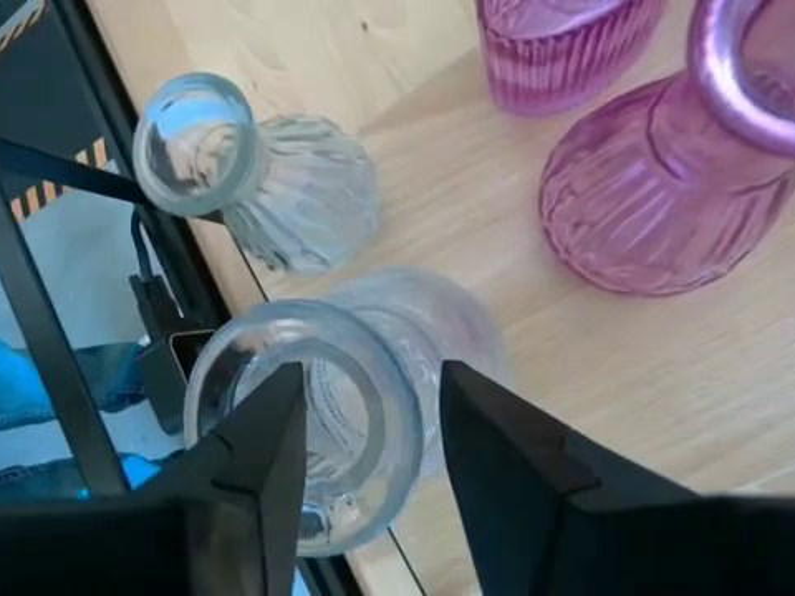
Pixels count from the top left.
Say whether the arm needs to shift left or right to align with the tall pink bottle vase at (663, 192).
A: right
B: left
A
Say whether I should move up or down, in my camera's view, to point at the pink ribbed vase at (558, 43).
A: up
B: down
A
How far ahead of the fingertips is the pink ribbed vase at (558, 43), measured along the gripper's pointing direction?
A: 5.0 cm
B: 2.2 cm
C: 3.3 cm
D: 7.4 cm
D
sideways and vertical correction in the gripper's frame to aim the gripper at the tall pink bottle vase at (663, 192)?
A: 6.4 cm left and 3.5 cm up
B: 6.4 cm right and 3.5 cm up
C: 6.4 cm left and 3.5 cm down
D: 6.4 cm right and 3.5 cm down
B
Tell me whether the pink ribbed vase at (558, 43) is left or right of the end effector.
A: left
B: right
B
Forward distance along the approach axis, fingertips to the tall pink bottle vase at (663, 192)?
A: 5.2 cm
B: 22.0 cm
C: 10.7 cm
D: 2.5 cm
D
